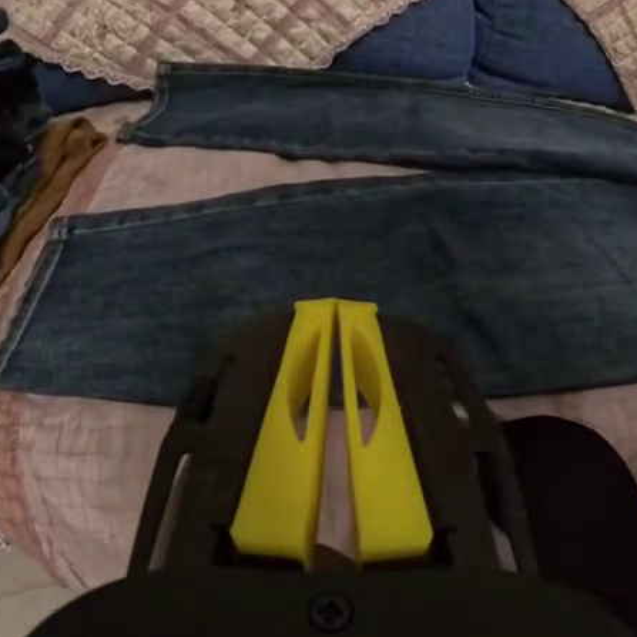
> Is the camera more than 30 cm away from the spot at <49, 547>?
yes
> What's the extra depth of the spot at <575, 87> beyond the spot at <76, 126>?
around 24 cm
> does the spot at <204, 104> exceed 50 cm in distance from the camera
yes
